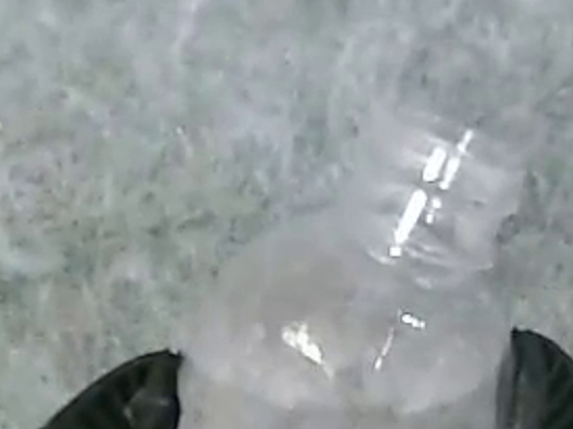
How far off is the surface at (163, 90) from whoever took this picture, in cm? Just the number.
12.6
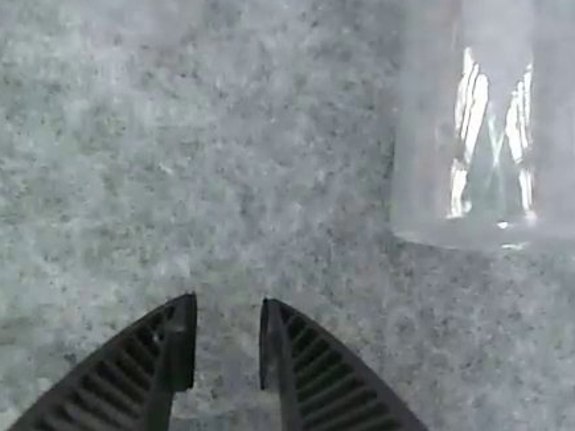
How far off is the surface at (539, 142) from whoever took this picture, in cm? Just the number.
15.5
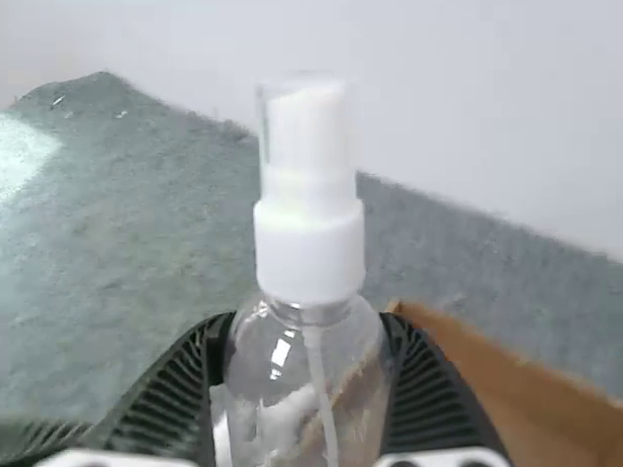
How far off is the surface at (203, 373) from whoever took this picture, in cm? Just the number.
10.0
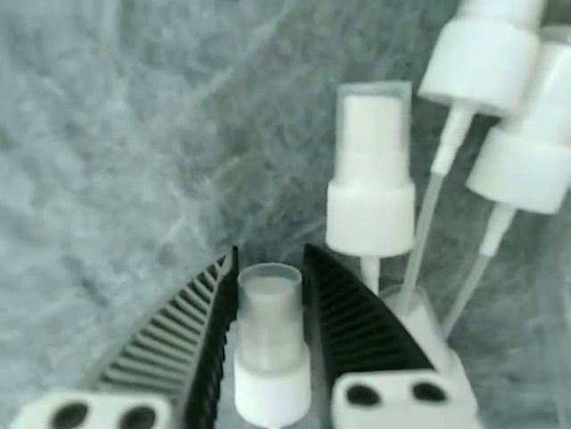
How far off is the surface at (229, 271) from whoever took this picture, in cm? Just the number.
11.1
